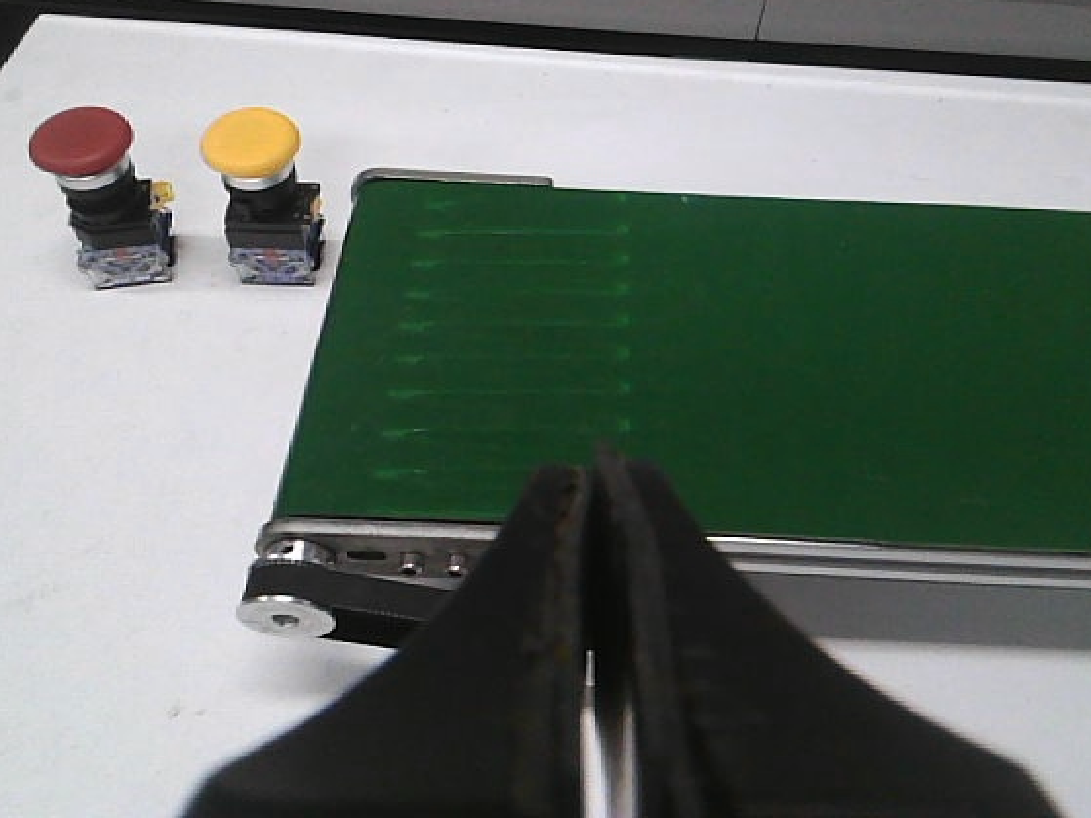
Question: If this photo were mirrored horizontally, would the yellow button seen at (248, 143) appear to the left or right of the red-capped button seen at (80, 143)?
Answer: left

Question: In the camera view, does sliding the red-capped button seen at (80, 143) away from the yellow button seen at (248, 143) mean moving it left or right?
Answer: left

